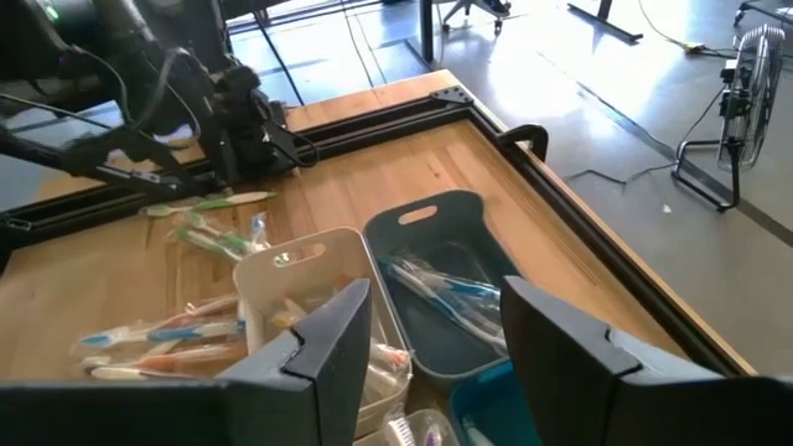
fingertips—the grey bin at pixel (447, 239) distance?
1: 41.0 in 2: 25.2 in 3: 15.4 in
3: 15.4 in
Please report the left/right offset of the blue bin at pixel (488, 400) from the gripper.
1: 2.5 in to the left 2: 2.5 in to the right
2: 2.5 in to the right
To line the tool tip up with the blue bin at pixel (488, 400), do you move up or down in the image?
1: down 2: up
1: down
